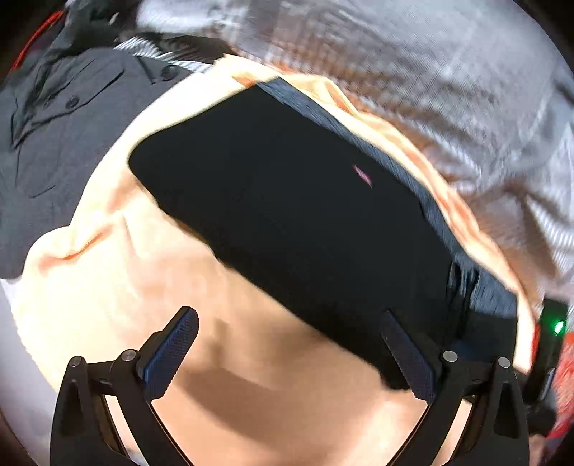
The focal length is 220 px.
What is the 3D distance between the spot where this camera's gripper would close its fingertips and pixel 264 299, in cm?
5.4

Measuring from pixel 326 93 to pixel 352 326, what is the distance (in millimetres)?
285

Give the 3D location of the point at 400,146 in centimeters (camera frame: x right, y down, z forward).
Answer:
(15.7, -13.1, 25.3)

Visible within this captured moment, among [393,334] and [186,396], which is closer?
[393,334]

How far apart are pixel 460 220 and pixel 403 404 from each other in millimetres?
284

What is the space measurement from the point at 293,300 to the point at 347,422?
6.14 inches

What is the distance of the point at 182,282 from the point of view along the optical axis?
16.0cm

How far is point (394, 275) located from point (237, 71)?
0.321 metres

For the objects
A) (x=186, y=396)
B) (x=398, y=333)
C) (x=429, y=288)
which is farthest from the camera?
(x=429, y=288)

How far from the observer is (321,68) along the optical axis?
22.4 centimetres

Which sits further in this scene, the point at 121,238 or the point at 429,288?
the point at 429,288

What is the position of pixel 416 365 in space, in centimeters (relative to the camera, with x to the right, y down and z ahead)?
(5.1, 5.0, 6.5)

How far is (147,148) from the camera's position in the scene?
0.550 ft

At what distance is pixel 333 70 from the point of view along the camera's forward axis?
221 mm

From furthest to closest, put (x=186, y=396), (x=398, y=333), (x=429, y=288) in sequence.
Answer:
(x=429, y=288)
(x=186, y=396)
(x=398, y=333)

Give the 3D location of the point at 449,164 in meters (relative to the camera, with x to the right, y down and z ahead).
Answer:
(0.245, -0.114, 0.247)

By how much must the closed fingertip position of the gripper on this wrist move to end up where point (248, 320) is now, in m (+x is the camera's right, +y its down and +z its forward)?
(-0.032, 0.032, 0.039)

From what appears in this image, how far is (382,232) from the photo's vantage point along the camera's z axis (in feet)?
0.686

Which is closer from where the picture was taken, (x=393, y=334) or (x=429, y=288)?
(x=393, y=334)

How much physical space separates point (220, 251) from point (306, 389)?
14.8cm

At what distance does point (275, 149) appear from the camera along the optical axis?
19.8 cm

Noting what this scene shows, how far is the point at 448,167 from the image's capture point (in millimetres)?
251

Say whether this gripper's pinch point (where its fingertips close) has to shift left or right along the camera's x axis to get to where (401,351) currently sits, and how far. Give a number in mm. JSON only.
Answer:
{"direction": "right", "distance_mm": 51}

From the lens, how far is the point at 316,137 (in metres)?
0.216

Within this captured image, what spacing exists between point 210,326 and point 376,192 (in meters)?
0.210

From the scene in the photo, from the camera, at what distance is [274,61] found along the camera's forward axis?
0.230 metres

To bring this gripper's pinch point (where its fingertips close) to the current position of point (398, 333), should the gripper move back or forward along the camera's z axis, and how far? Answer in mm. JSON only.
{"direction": "back", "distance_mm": 47}
